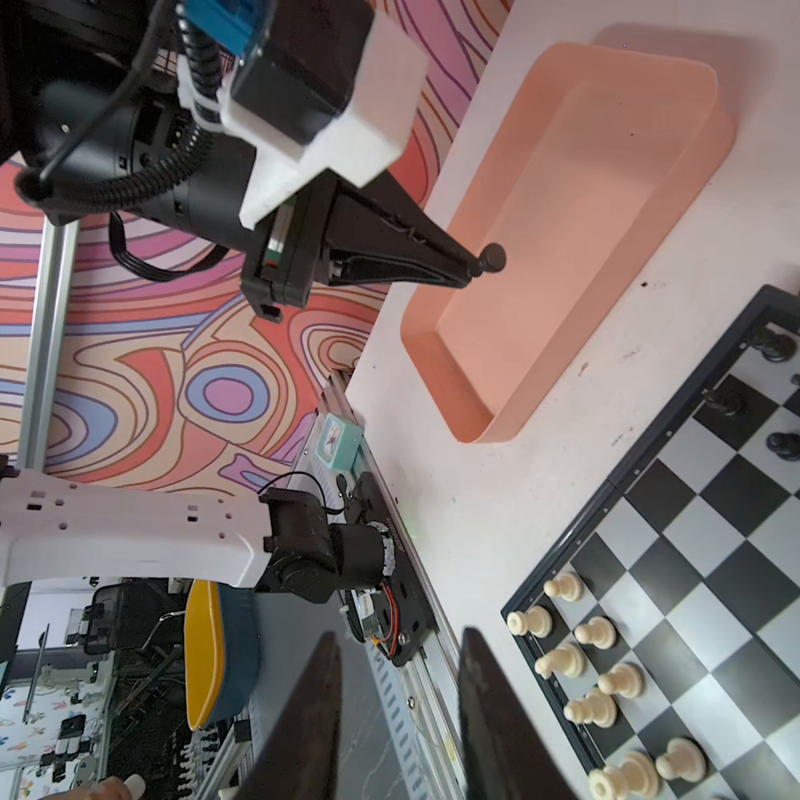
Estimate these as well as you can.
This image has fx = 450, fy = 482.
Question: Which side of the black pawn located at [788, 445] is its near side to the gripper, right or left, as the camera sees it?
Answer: left

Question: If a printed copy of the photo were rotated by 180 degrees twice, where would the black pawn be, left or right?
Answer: right

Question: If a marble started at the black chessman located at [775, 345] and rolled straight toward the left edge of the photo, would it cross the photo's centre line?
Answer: yes

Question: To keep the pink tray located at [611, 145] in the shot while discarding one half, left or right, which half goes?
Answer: left

